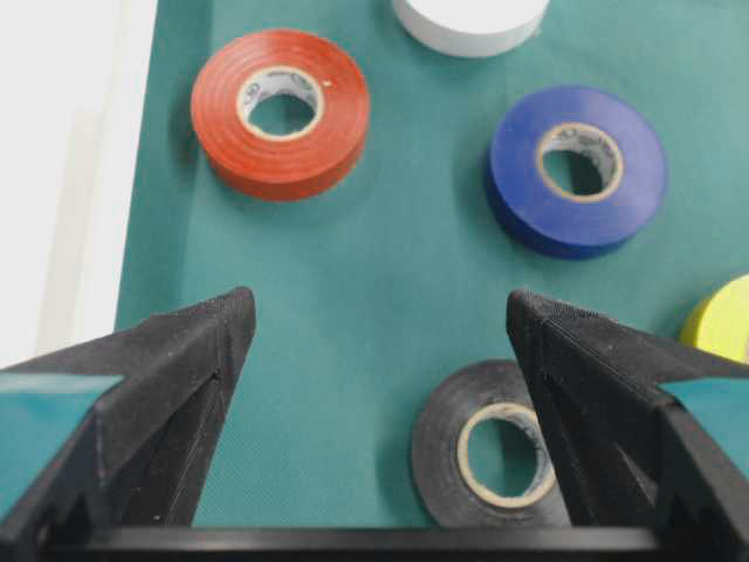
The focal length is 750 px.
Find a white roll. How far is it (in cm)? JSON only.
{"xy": [466, 28], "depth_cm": 32.8}
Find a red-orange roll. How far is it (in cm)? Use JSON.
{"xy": [293, 166], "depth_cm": 30.1}
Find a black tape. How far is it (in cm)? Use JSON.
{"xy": [489, 386], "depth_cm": 27.8}
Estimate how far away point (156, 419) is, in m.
0.116
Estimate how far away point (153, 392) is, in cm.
11.5
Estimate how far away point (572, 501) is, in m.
0.126
